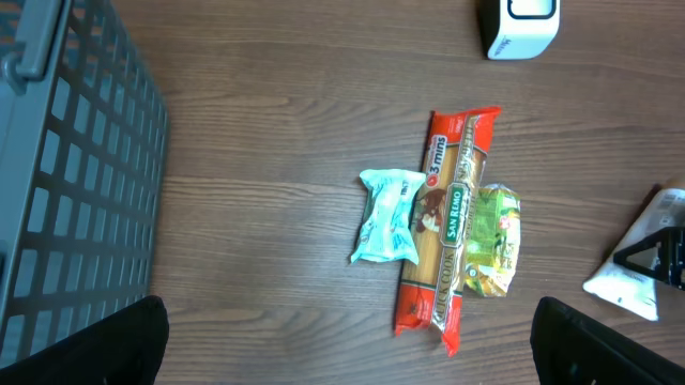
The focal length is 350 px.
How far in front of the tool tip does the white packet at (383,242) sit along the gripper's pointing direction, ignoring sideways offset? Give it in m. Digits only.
0.281
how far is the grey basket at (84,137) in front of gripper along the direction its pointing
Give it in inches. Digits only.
6.9
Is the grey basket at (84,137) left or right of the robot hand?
left
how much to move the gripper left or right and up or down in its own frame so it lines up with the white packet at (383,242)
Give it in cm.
4.6 to the right, 16.6 down
